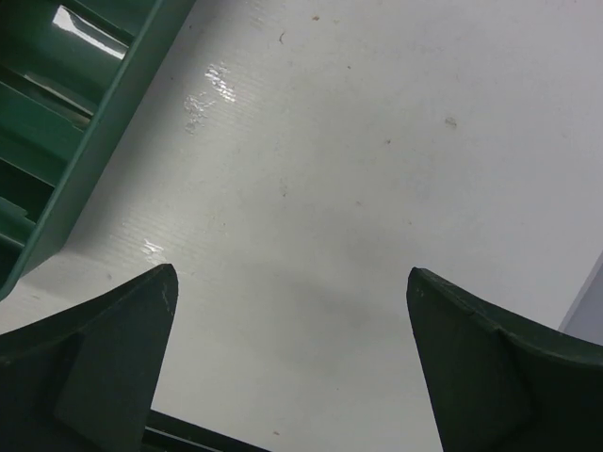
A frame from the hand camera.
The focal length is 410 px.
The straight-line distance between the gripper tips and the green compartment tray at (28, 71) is 26 centimeters.
